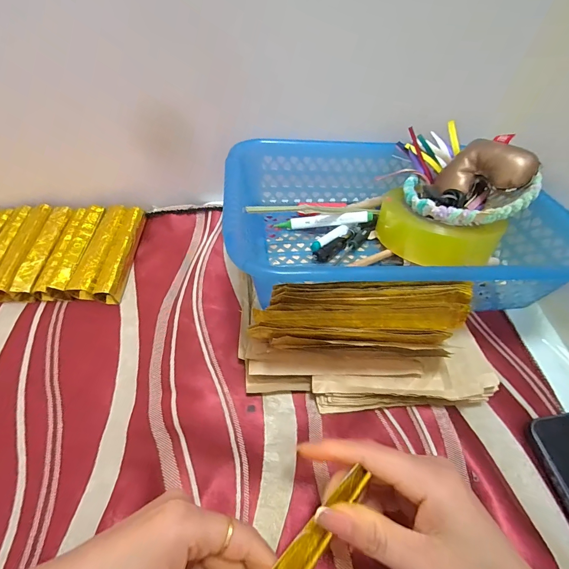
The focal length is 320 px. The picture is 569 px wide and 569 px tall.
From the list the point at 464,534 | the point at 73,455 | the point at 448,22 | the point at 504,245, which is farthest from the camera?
the point at 448,22

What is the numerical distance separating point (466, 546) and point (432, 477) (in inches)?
1.20

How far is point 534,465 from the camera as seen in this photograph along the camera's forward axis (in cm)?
25.1

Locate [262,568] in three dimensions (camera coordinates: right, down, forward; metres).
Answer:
(-0.012, 0.149, 0.170)

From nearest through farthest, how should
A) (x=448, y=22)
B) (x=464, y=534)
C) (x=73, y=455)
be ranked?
(x=464, y=534) → (x=73, y=455) → (x=448, y=22)

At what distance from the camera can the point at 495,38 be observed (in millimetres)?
436

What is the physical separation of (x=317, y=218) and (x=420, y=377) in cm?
20.4

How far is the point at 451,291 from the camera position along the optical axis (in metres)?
0.243

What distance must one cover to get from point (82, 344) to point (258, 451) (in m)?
0.199

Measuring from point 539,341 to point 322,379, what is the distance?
23.7 cm

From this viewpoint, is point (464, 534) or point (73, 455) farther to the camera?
point (73, 455)

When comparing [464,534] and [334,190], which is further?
[334,190]

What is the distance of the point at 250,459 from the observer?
0.246 meters

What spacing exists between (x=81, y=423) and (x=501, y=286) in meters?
0.374

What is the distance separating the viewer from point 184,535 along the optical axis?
0.513ft

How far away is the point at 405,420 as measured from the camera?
277 millimetres

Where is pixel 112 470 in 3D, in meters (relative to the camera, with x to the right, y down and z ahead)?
(-0.131, 0.142, 0.248)

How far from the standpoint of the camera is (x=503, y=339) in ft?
1.065

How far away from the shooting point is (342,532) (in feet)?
0.530

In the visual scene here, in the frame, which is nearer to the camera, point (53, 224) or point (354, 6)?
point (53, 224)

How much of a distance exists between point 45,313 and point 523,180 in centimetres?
49.9

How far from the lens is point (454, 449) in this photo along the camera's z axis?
0.256m

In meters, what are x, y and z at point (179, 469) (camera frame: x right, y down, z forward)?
(-0.079, 0.139, 0.245)
